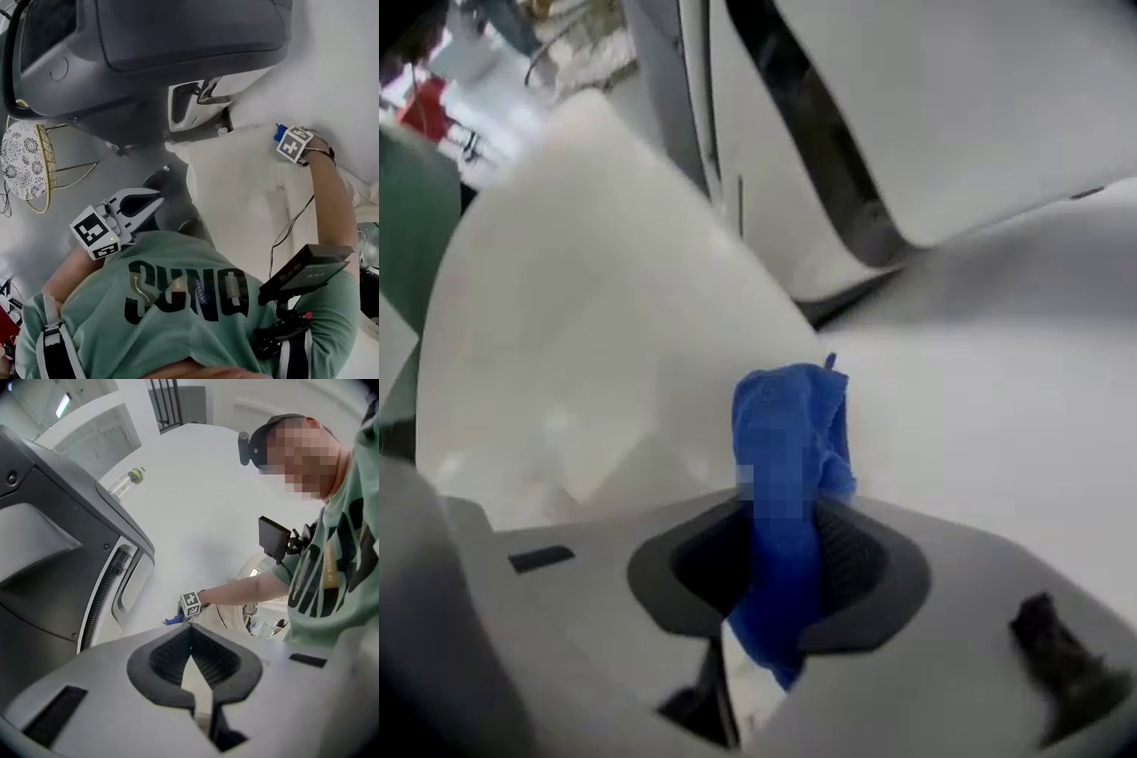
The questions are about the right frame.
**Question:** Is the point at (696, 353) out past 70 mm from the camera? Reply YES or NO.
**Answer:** YES

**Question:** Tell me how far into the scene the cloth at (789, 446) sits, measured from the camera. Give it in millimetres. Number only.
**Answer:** 97

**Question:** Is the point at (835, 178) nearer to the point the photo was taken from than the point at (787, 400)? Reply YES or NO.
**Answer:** NO

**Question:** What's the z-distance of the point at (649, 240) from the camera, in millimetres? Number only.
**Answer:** 124

